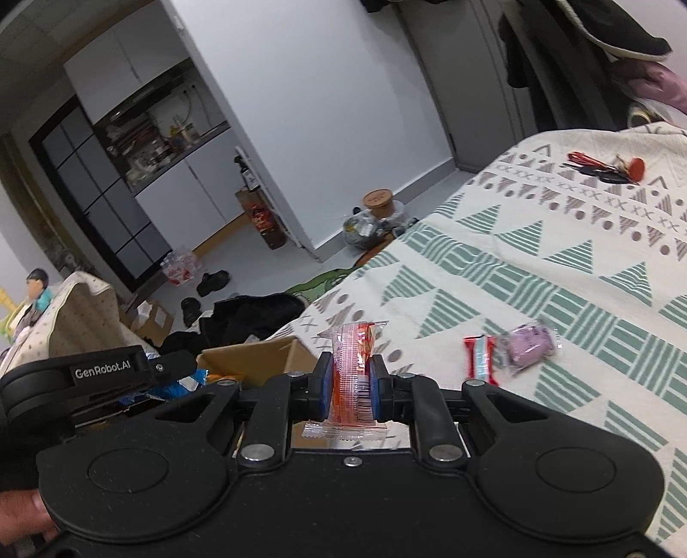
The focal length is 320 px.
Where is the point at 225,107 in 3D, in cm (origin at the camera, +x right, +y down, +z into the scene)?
(-51.9, -71.0, 109.7)

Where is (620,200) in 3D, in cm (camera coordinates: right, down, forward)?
(38.5, -11.7, 32.9)

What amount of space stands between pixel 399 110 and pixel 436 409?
1.55 m

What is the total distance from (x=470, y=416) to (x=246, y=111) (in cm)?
129.8

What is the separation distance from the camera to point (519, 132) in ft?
3.65

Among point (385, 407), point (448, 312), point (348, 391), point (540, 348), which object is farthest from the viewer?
point (448, 312)

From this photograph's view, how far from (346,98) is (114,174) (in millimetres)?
2256

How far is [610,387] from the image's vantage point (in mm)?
195

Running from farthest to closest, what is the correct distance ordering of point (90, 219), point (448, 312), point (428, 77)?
1. point (90, 219)
2. point (428, 77)
3. point (448, 312)

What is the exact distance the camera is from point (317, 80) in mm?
1137

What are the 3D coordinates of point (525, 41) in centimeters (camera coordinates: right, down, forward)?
(39.1, -54.4, 49.1)

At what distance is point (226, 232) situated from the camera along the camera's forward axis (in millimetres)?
2346

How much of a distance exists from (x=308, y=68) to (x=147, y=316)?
1472mm

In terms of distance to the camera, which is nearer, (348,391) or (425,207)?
(348,391)

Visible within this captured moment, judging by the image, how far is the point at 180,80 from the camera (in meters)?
2.00

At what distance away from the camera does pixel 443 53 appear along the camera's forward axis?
3.709 ft

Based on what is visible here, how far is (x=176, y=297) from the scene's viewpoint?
6.420ft

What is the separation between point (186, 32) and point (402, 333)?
4.391 feet

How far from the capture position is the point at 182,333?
128.5cm

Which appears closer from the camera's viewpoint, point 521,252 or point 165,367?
point 165,367

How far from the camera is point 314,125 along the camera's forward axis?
48.15 inches

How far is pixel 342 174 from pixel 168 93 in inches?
78.56

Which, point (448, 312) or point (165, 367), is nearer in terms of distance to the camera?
point (165, 367)
